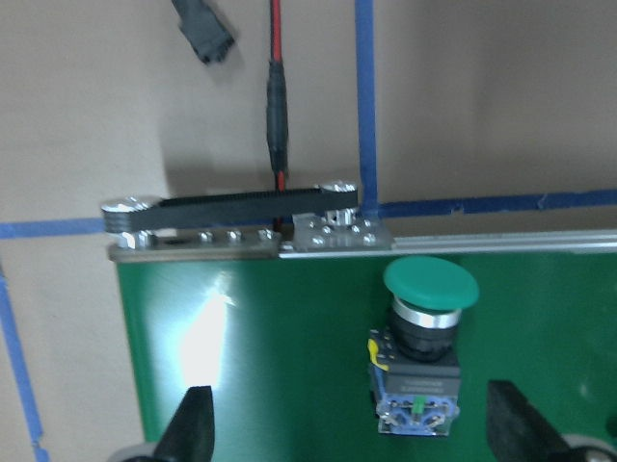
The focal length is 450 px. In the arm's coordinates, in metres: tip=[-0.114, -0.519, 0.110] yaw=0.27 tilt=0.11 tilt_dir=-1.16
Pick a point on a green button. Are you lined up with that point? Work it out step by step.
Green button: at (431, 283)
Going straight down, the gripper lands at: (335, 325)
Gap right in the picture ≈ 0.043 m
Gap up in the picture ≈ 0.024 m
Picture right, in the arm's axes = (cos(yaw), sin(yaw)) = (cos(0.27), sin(0.27)) = (0.964, 0.267)
Picture up, in the arm's axes = (-sin(yaw), cos(yaw)) = (-0.267, 0.964)
Move = gap right × picture right + gap up × picture up = 0.043 × (0.964, 0.267) + 0.024 × (-0.267, 0.964) = (0.035, 0.035) m
Goal = tip + move = (-0.114, -0.519) + (0.035, 0.035) = (-0.079, -0.484) m
Distance to move = √(0.035² + 0.035²) = 0.049 m
Lined up (within 0.02 m)? 0.049 ≥ 0.02, so no
